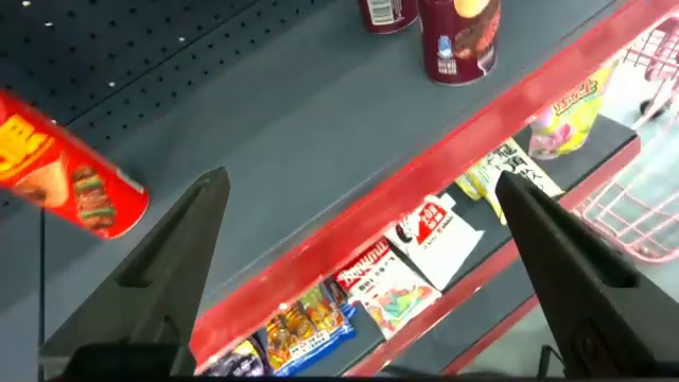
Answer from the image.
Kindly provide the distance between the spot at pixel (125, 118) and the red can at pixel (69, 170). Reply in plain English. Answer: About 16.9 centimetres apart.
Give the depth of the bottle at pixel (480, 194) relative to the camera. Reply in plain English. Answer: I can't tell, because I don't see any bottle.
